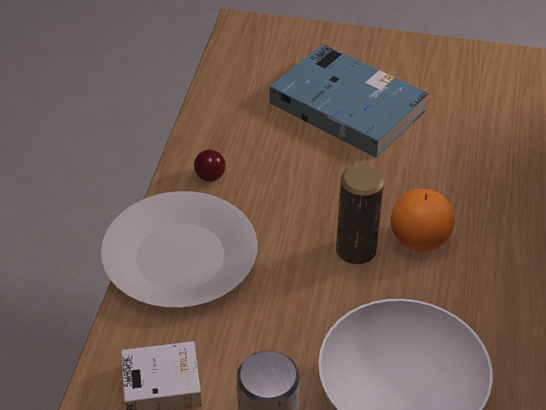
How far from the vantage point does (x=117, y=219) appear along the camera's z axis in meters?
1.391

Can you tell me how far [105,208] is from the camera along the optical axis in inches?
89.86

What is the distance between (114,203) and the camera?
229.3cm

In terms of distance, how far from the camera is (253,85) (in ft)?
5.316

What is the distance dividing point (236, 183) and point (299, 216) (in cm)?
10.7

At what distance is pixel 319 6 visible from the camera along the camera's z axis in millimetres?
2812

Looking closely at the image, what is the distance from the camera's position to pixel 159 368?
1.214 metres

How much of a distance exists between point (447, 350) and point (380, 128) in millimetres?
388

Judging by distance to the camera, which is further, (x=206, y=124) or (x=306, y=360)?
(x=206, y=124)

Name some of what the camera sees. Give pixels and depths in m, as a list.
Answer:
- can [359, 213]: 1.295 m
- book [348, 99]: 1.548 m

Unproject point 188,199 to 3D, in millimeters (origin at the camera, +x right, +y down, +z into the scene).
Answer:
(-113, -7, 1423)

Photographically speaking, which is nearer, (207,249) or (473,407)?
(473,407)

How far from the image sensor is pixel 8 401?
1.936 m

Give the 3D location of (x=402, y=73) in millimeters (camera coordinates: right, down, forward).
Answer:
(201, -204, 1643)

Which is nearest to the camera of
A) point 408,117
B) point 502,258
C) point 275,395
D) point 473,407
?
point 275,395

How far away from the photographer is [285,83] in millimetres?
1573

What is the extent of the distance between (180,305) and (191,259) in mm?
93

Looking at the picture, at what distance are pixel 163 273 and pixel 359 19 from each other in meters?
1.579
